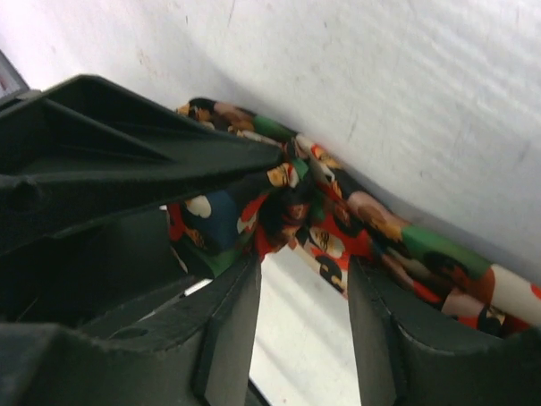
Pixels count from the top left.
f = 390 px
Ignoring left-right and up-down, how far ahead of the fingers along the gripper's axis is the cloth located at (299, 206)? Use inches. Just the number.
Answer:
0.5
